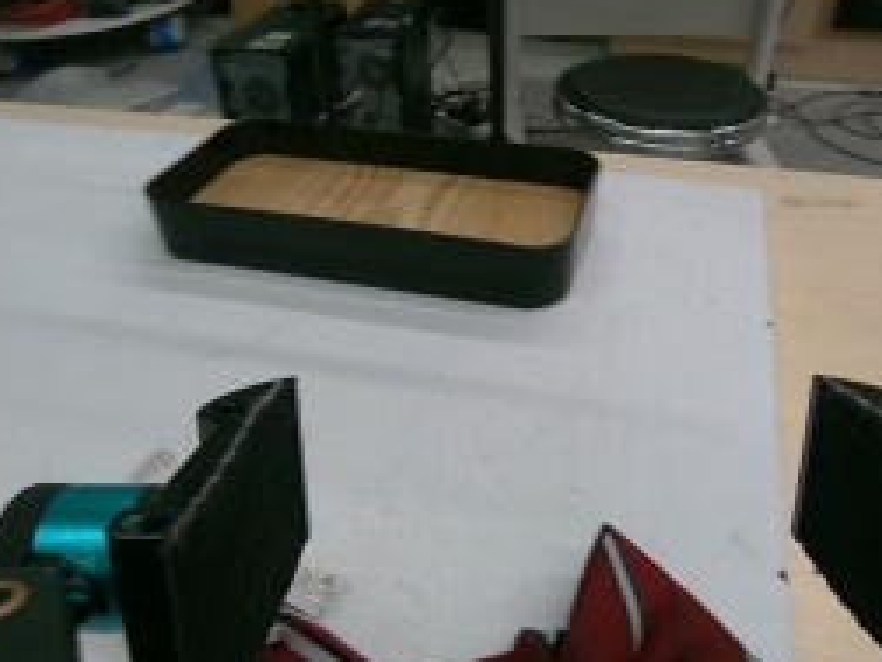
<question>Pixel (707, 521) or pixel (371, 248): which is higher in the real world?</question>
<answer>pixel (371, 248)</answer>
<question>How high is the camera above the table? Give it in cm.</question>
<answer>18.4 centimeters</answer>
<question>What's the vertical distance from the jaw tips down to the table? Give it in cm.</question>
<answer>10.5 centimeters</answer>
